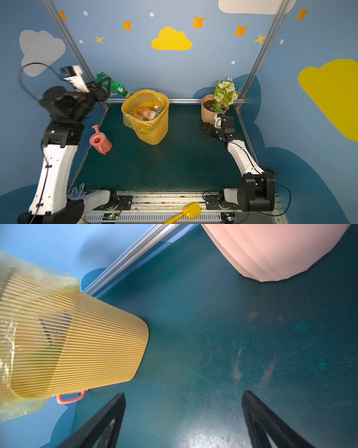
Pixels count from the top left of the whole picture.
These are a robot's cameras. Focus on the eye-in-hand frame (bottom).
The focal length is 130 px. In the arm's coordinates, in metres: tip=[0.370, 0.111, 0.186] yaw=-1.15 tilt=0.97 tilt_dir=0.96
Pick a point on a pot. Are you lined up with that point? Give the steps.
Pot: at (271, 252)
Where the gripper would land if lowered vertically: (236, 382)
Offset right in the picture ≈ 0.083 m
Offset up in the picture ≈ 0.141 m
Picture right, in the arm's axes = (cos(yaw), sin(yaw)) = (cos(-1.15), sin(-1.15)) = (0.408, -0.913)
Picture up, in the arm's axes = (-sin(yaw), cos(yaw)) = (0.913, 0.408)
Move = offset right × picture right + offset up × picture up = 0.083 × (0.408, -0.913) + 0.141 × (0.913, 0.408) = (0.163, -0.018) m
Target = tip + move = (0.370, 0.111) + (0.163, -0.018) = (0.533, 0.093) m
Length of the move = √(0.163² + (-0.018)²) = 0.164 m
Lined up (within 0.02 m)? 0.164 ≥ 0.02, so no
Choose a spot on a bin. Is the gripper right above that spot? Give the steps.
Bin: at (87, 344)
Where the gripper would land if lowered vertically: (236, 382)
Offset right in the picture ≈ -0.248 m
Offset up in the picture ≈ 0.068 m
Picture right, in the arm's axes = (cos(yaw), sin(yaw)) = (cos(-1.15), sin(-1.15)) = (0.408, -0.913)
Picture up, in the arm's axes = (-sin(yaw), cos(yaw)) = (0.913, 0.408)
Move = offset right × picture right + offset up × picture up = -0.248 × (0.408, -0.913) + 0.068 × (0.913, 0.408) = (-0.039, 0.254) m
Target = tip + move = (0.370, 0.111) + (-0.039, 0.254) = (0.331, 0.365) m
Length of the move = √((-0.039)² + 0.254²) = 0.257 m
Lined up (within 0.02 m)? 0.257 ≥ 0.02, so no
